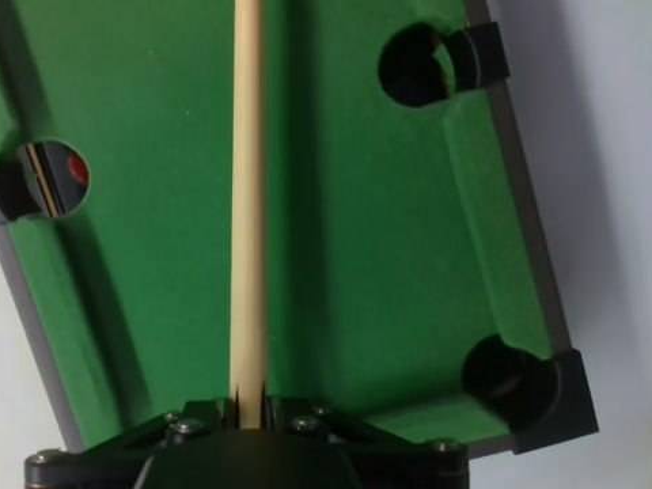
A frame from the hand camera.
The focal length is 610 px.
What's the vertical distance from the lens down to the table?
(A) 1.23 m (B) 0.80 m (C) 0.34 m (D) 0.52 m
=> C
